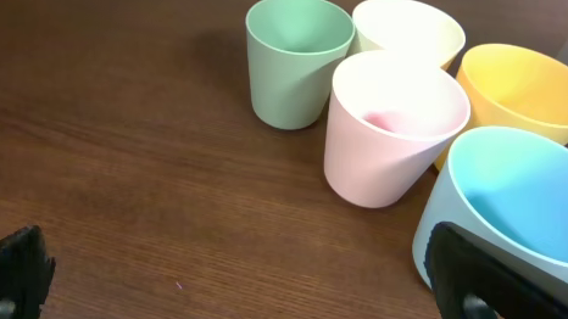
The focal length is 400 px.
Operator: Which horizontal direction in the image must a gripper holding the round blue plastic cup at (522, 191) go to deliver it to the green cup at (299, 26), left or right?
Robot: left
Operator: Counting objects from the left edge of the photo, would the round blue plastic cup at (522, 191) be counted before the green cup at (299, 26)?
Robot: no
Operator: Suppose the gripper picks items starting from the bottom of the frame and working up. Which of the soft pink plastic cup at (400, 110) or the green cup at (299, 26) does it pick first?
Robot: the soft pink plastic cup
